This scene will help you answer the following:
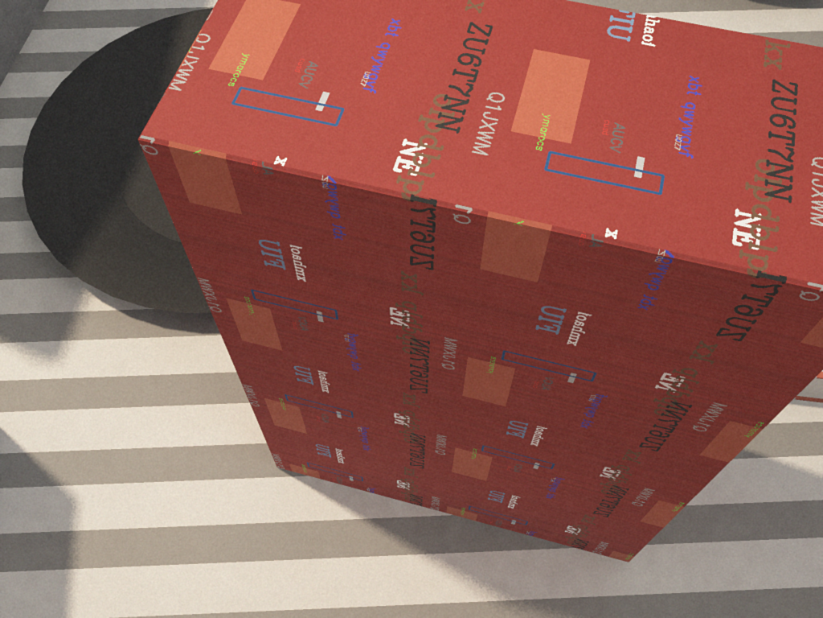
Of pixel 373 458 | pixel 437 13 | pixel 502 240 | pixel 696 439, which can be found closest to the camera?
pixel 502 240

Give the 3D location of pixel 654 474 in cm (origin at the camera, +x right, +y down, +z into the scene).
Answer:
(7.3, 5.0, 24.7)

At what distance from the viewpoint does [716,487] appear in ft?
1.14

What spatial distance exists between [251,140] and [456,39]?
0.05 m

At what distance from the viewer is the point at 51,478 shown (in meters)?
0.35

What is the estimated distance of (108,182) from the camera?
1.372 feet

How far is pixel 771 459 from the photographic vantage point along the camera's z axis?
35.2 cm

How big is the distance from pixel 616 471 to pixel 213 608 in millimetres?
170

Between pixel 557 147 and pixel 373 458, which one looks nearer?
pixel 557 147

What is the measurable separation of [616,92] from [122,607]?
0.27 meters

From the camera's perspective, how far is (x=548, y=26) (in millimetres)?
186

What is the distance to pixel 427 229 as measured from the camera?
17.0 centimetres

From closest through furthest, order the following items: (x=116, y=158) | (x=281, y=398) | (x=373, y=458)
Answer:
(x=281, y=398)
(x=373, y=458)
(x=116, y=158)

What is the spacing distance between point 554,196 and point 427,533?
0.686 ft

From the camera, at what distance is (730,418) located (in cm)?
20.4

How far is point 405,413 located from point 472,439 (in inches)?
0.92

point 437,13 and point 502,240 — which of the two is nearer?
point 502,240

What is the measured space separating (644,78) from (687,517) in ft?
0.72

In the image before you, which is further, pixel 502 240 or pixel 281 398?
pixel 281 398

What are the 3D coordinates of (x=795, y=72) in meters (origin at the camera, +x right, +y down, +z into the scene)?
(0.084, -0.051, 0.179)

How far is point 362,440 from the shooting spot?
291mm

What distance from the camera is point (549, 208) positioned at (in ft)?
0.53

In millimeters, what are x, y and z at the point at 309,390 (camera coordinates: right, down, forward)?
(-33, 26, 264)
